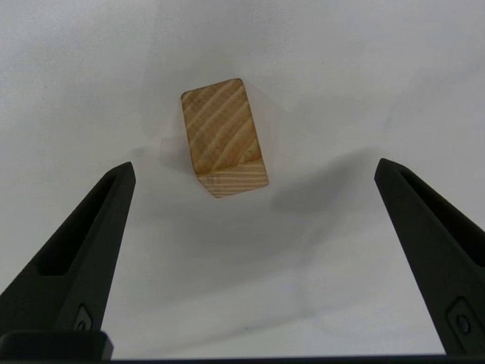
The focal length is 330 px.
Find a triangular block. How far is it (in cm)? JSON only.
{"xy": [223, 136], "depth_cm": 11.7}
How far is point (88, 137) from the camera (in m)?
0.13
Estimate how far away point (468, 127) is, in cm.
13.5
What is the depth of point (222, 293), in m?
0.18
